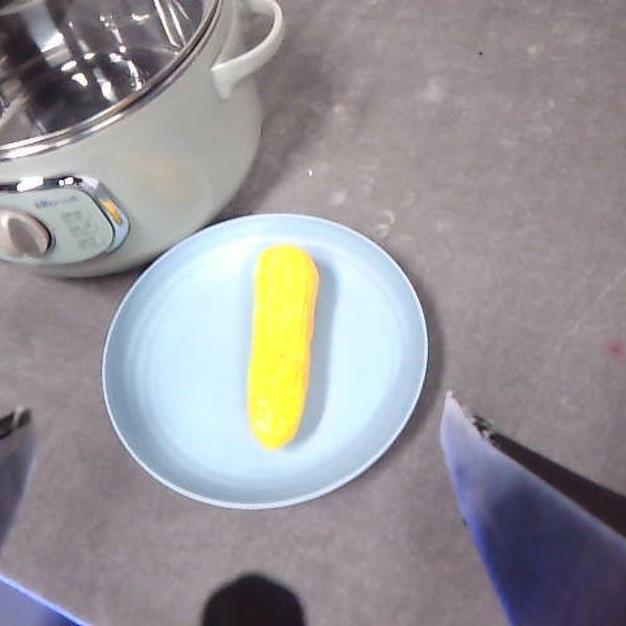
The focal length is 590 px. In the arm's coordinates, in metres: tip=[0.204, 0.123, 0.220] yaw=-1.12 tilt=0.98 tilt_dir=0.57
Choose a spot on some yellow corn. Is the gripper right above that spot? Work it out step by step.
Yellow corn: at (287, 273)
Spot straight below the gripper: (312, 588)
Gap right in the image ≈ -0.002 m
Gap up in the image ≈ 0.171 m
Image right, in the arm's axes = (cos(yaw), sin(yaw)) = (cos(-1.12), sin(-1.12)) = (0.436, -0.900)
Image up, in the arm's axes = (-sin(yaw), cos(yaw)) = (0.900, 0.436)
Move = gap right × image right + gap up × image up = -0.002 × (0.436, -0.900) + 0.171 × (0.900, 0.436) = (0.153, 0.076) m
Target = tip + move = (0.204, 0.123) + (0.153, 0.076) = (0.357, 0.199) m
Distance to move = √(0.153² + 0.076²) = 0.171 m
Lined up (within 0.02 m)? 0.171 ≥ 0.02, so no
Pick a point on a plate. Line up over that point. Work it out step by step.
Plate: at (176, 355)
Spot straight below the gripper: (312, 588)
Gap right in the image ≈ -0.080 m
Gap up in the image ≈ 0.141 m
Image right, in the arm's axes = (cos(yaw), sin(yaw)) = (cos(-1.12), sin(-1.12)) = (0.436, -0.900)
Image up, in the arm's axes = (-sin(yaw), cos(yaw)) = (0.900, 0.436)
Move = gap right × image right + gap up × image up = -0.080 × (0.436, -0.900) + 0.141 × (0.900, 0.436) = (0.092, 0.133) m
Target = tip + move = (0.204, 0.123) + (0.092, 0.133) = (0.296, 0.256) m
Distance to move = √(0.092² + 0.133²) = 0.162 m
Lined up before moving (within 0.02 m)? 0.162 ≥ 0.02, so no
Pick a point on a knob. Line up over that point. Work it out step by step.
Knob: at (20, 234)
Spot straight below the gripper: (312, 588)
Gap right in the image ≈ -0.160 m
Gap up in the image ≈ 0.188 m
Image right, in the arm's axes = (cos(yaw), sin(yaw)) = (cos(-1.12), sin(-1.12)) = (0.436, -0.900)
Image up, in the arm's axes = (-sin(yaw), cos(yaw)) = (0.900, 0.436)
Move = gap right × image right + gap up × image up = -0.160 × (0.436, -0.900) + 0.188 × (0.900, 0.436) = (0.099, 0.226) m
Target = tip + move = (0.204, 0.123) + (0.099, 0.226) = (0.303, 0.349) m
Distance to move = √(0.099² + 0.226²) = 0.247 m
Lined up before moving (within 0.02 m)? 0.247 ≥ 0.02, so no
